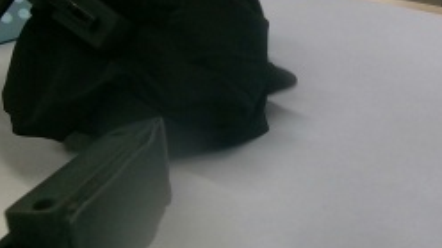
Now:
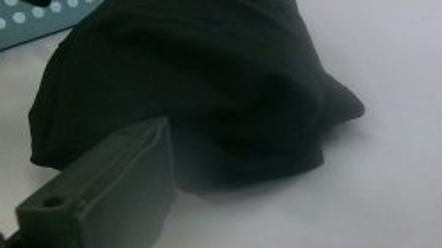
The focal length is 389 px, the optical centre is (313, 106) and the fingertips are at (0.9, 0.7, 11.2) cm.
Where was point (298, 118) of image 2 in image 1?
[245, 98]
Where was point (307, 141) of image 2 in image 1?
[254, 113]
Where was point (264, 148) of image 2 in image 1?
[211, 122]
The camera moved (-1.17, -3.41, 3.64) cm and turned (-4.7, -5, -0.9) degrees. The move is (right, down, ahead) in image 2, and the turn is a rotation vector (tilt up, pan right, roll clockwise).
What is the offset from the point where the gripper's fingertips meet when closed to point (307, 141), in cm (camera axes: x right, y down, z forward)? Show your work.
Same point in image 1: (254, 113)
Lens distortion: small
Corrected for the turn = (254, 113) rotated by (4.7, 5, 0.9) degrees = (288, 80)
Shift in y = 80 - 141 = -61 px
Pixels from centre = 80 - 106 = -26 px
Depth = (focal length * move down - pixels from centre * move ahead) / shift = (389 * (-3.41) - (-26) * 3.64) / (-61) = (-1326.49 - (-94.64)) / (-61) = -1231.85 / (-61) = 20.2 cm
Right of the camera = (x - centre x) * depth / focal length = (307 - 313) * 20.2 / 389 = -0.3 cm
Down from the camera = (y - centre y) * depth / focal length = (141 - 106) * 20.2 / 389 = 1.8 cm
Offset = (right, down, depth) - fingertips = (-0.3, 1.8, 20.2) - (0.9, 0.7, 11.2) = (-1.2, 1.1, 9.0) cm
Would the fingertips close on that exact spot? no
